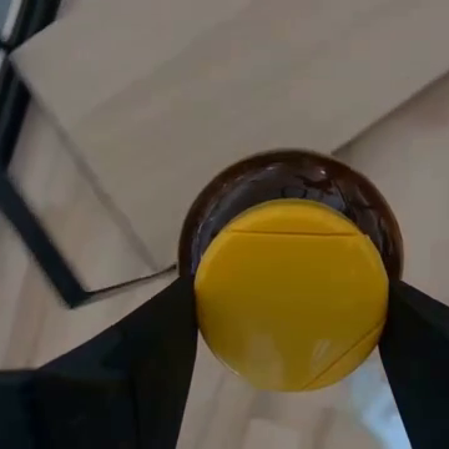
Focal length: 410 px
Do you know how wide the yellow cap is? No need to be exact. 0.04 meters
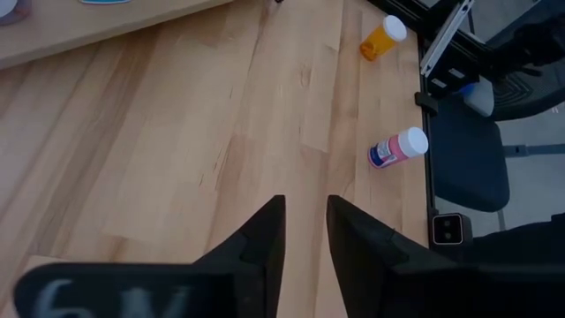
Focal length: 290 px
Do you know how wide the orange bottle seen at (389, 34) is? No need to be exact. 0.04 meters
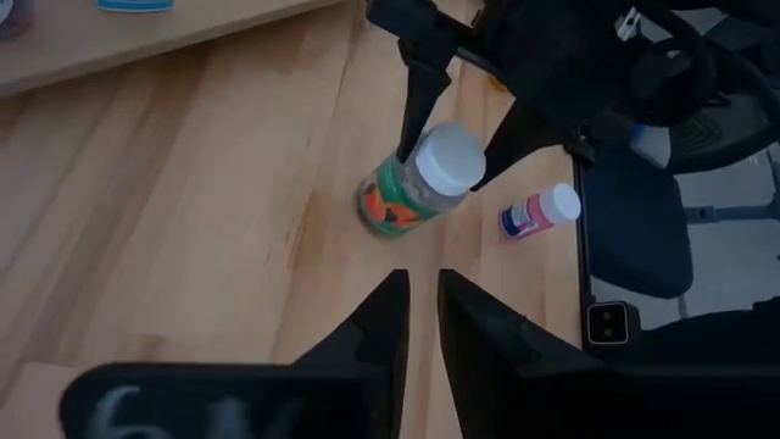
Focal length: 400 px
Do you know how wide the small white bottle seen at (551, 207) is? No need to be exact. 0.04 meters
